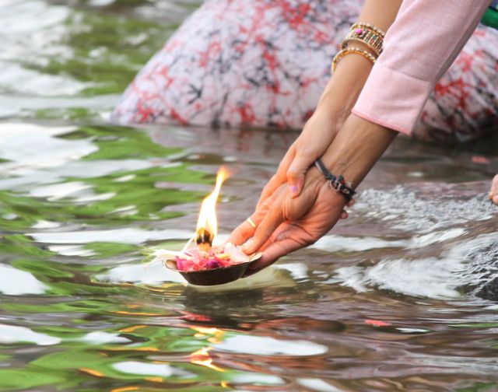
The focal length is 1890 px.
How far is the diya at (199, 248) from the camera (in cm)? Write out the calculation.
Endpoints: (228, 170), (161, 259)
Actual span ~ 25.6 cm
Span in pixels = sqrt((228 - 161)**2 + (259 - 170)**2) = 111 px
Distance = focal length * actual span / span in pixels = 1890 * 25.6 / 111 = 435.9 cm
